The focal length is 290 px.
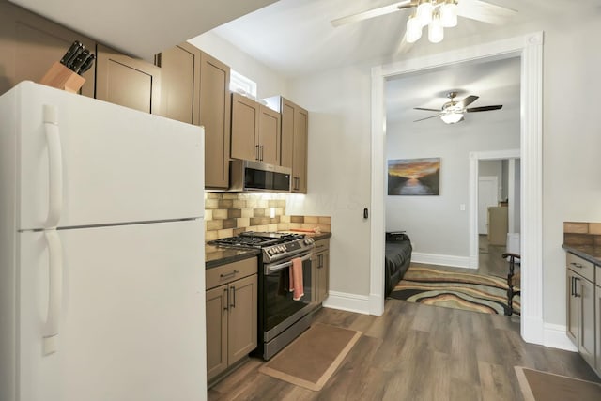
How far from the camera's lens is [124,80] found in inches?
62.9

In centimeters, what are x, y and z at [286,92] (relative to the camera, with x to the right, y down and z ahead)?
(-18, -142, 389)

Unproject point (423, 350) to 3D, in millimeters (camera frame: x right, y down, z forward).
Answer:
(1033, 1267, 2484)

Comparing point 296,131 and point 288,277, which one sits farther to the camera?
point 296,131

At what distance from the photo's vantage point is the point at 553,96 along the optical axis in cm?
258

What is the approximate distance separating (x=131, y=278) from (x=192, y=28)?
1.28 meters

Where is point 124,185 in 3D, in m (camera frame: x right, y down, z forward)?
(-0.67, -0.06, 1.12)

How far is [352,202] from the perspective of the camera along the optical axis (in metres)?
3.44

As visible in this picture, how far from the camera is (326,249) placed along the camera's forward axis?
11.3 ft

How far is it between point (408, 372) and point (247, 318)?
4.10ft

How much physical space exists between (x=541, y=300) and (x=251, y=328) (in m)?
2.52

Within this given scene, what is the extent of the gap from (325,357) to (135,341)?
1.64 meters

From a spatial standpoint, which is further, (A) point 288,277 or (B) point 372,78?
(B) point 372,78

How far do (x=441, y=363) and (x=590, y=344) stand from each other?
96cm

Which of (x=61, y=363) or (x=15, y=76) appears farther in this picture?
(x=15, y=76)

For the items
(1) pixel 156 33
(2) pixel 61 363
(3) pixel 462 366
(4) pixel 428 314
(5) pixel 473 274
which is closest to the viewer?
(2) pixel 61 363

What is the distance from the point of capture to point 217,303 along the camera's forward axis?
191cm

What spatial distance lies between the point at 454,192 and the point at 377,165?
121 inches

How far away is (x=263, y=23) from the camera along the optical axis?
2.65m

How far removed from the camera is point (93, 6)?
1.30 meters

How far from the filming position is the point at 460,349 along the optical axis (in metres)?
2.50

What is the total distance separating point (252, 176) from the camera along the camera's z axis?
255 centimetres

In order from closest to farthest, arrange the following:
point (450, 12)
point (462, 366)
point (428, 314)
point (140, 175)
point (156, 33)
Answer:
point (140, 175) < point (156, 33) < point (450, 12) < point (462, 366) < point (428, 314)
